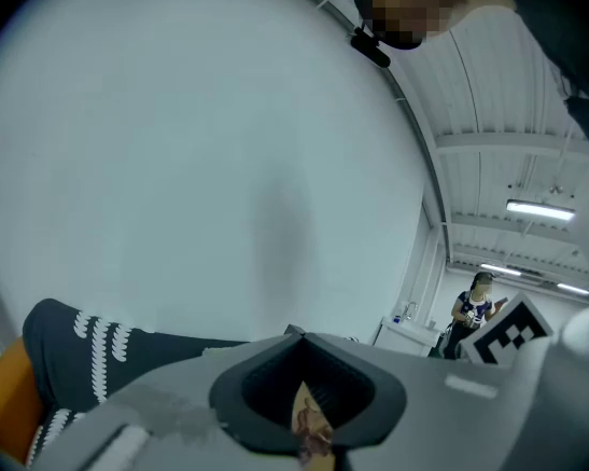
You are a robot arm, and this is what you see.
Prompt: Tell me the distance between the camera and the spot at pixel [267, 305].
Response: Approximately 568 millimeters

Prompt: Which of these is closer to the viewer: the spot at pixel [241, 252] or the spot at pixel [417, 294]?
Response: The spot at pixel [241, 252]

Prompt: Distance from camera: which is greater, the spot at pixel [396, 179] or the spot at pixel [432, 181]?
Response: The spot at pixel [432, 181]

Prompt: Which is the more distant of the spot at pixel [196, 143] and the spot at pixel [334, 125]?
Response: The spot at pixel [334, 125]

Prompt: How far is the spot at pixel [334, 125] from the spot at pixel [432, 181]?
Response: Approximately 2278 millimeters

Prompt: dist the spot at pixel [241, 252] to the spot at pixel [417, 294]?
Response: Approximately 3264 millimeters

